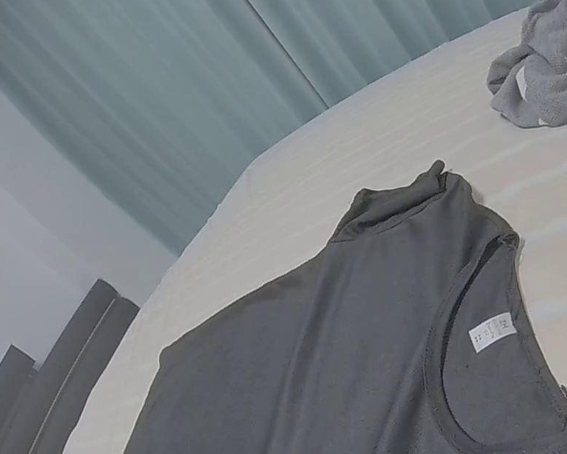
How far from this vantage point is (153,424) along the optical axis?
0.520m

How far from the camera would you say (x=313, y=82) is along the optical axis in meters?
1.791

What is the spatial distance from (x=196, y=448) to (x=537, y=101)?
0.530 meters

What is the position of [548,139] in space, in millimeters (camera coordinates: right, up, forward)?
(263, 109, 343)

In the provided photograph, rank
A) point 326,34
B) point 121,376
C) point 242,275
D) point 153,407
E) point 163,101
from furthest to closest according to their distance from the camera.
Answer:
1. point 163,101
2. point 326,34
3. point 121,376
4. point 242,275
5. point 153,407

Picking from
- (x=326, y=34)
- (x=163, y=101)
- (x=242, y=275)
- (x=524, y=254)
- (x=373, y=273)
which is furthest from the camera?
(x=163, y=101)

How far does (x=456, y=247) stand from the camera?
0.984ft

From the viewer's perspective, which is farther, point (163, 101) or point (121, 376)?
point (163, 101)

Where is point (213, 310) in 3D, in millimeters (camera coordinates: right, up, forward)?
(-122, -135, 668)

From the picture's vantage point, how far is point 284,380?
35.2cm

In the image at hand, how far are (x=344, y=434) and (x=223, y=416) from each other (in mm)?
189

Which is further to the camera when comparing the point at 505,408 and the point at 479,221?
the point at 479,221

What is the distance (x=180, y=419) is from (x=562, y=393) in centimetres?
45.8

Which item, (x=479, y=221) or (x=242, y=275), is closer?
(x=479, y=221)

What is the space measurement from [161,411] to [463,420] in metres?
0.472

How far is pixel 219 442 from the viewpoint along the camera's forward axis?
1.185 ft

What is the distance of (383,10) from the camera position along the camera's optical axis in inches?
58.38

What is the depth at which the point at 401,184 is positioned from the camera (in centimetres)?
49.9

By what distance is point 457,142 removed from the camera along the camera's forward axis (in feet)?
1.580

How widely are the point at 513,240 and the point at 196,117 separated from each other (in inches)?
82.50

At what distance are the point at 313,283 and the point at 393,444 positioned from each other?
0.842 ft

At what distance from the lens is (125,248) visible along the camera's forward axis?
2676mm

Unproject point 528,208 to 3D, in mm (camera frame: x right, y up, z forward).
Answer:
(202, 26, 284)
